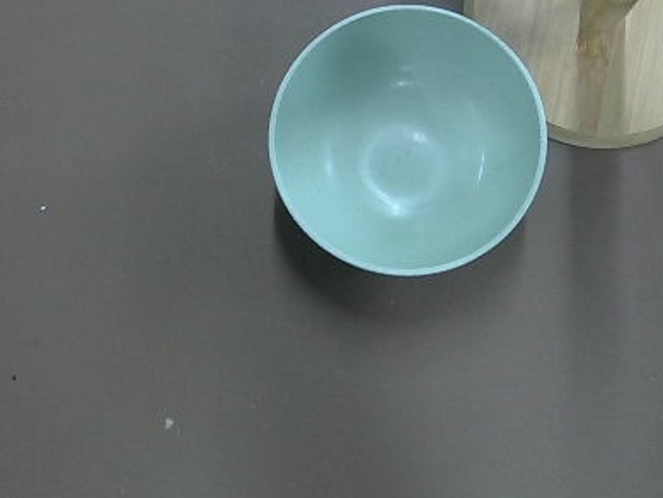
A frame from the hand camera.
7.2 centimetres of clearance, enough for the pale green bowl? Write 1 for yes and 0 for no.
0
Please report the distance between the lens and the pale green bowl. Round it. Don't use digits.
Forty-three centimetres
